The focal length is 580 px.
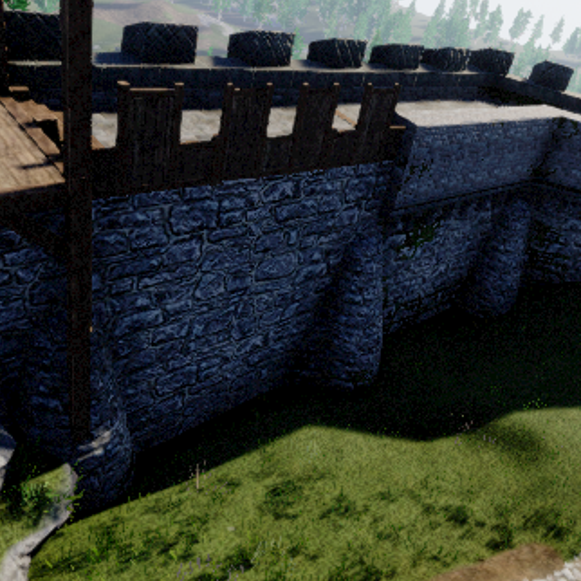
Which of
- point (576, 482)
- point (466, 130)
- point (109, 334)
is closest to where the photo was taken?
point (109, 334)

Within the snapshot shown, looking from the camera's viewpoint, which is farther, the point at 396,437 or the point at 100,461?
the point at 396,437

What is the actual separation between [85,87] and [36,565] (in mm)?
9414

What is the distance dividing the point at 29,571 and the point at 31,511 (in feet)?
4.06

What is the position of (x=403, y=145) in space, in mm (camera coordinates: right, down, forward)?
(3197, -4119, 15735)

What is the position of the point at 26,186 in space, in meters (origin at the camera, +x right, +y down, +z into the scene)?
(-3.95, -1.65, 9.72)

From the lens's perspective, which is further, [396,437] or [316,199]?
[396,437]

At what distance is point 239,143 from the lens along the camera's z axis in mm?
12661

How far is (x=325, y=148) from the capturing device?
14.2 m

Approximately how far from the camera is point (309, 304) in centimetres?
1779

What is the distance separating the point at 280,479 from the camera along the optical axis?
15818 millimetres

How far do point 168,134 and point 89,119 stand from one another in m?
2.41

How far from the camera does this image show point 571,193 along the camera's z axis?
21.2 metres

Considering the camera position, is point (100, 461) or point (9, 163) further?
point (100, 461)

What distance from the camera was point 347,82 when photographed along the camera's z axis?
1819cm

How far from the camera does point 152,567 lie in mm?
12566

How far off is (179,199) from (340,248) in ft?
19.0

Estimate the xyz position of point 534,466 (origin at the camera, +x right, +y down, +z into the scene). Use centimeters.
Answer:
(704, 504, 1594)

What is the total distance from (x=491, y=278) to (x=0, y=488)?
1744 centimetres

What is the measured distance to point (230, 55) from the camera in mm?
16839

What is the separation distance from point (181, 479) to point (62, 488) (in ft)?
10.6

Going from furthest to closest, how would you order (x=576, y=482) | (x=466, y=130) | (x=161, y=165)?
(x=466, y=130)
(x=576, y=482)
(x=161, y=165)

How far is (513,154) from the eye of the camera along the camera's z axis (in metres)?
19.0
